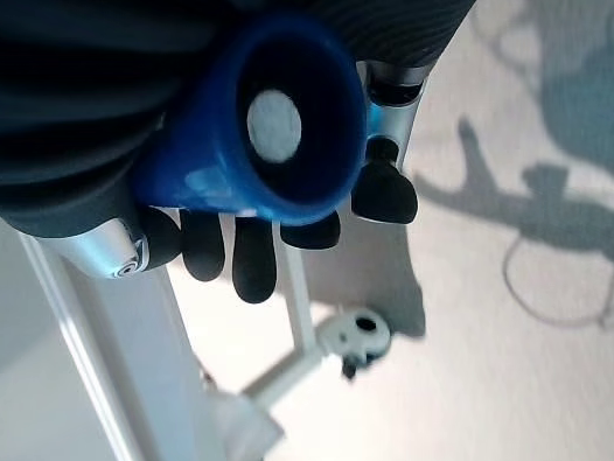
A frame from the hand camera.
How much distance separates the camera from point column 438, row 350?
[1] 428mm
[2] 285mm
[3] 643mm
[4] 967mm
3
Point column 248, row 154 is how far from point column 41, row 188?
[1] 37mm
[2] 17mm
1
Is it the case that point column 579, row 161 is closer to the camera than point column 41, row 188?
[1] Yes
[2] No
2
